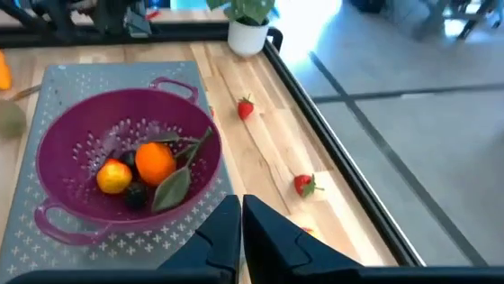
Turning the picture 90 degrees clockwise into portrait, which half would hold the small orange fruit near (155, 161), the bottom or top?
top
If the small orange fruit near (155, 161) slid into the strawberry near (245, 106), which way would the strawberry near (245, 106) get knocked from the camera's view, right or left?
right
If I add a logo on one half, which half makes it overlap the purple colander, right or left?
left
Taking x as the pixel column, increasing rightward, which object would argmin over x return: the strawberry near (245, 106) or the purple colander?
the purple colander
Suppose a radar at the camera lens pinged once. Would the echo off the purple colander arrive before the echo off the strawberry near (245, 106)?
yes
